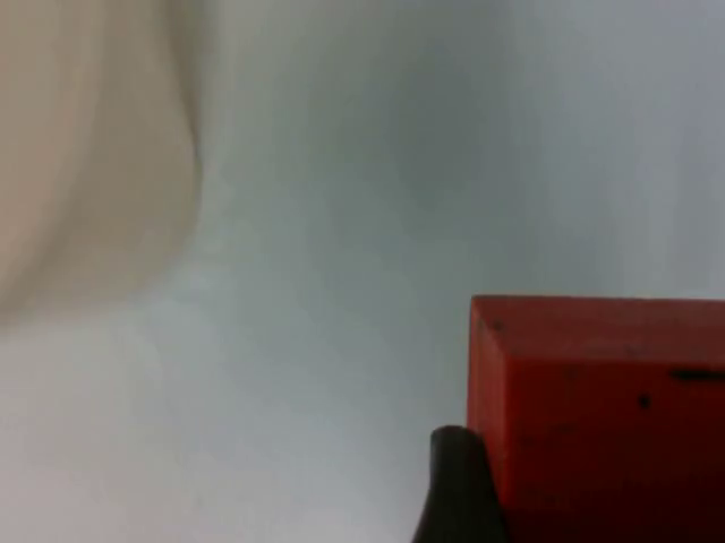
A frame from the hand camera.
Range to the spot at (708, 91) in centimetres? Roughly is fine. Reply in plain English. Answer: The spot at (708, 91) sits about 26 cm away.
Straight-line distance, the red block seen at (600, 412) to the spot at (461, 499) in centimetres? Roughly is fine. Reply in plain English. Answer: 2 cm or so.
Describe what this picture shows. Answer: A close-up view shows a boxy red object at the lower right with a dark rounded tip beside it, and a blurry beige rounded shape at the upper left against a pale grey surface.
Guess how far the spot at (690, 411) is from the lens. [centimetres] Roughly is fine. Reply in plain English. Answer: 9 cm or so.
Compute the depth difference, the spot at (500, 293) minus the red block seen at (600, 412). [centimetres] Roughly is fine. Reply in plain English. Answer: 17 cm farther.
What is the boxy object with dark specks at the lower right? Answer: It is a red block.
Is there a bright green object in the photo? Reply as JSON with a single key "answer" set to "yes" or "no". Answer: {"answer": "no"}
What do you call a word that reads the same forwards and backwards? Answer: A palindrome
